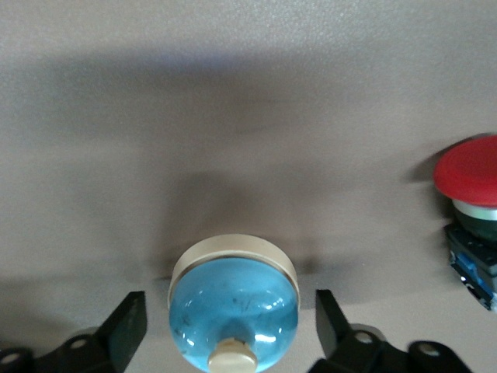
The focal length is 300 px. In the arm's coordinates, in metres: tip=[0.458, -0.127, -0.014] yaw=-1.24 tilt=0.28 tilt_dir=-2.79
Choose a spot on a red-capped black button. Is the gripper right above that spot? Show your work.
Red-capped black button: at (464, 175)
Going straight down, the gripper lands at: (230, 297)
Error right in the picture ~ 0.089 m
Error up in the picture ~ 0.080 m
Picture right, in the arm's axes = (cos(yaw), sin(yaw)) = (cos(-1.24), sin(-1.24)) = (0.325, -0.946)
Picture up, in the arm's axes = (-sin(yaw), cos(yaw)) = (0.946, 0.325)
Move = error right * picture right + error up * picture up = 0.089 * (0.325, -0.946) + 0.080 * (0.946, 0.325) = (0.105, -0.058) m
New position = tip + move = (0.458, -0.127) + (0.105, -0.058) = (0.563, -0.185) m
Length of the move = sqrt(0.105**2 + (-0.058)**2) = 0.120 m
Lined up (within 0.02 m)? 0.120 >= 0.02, so no
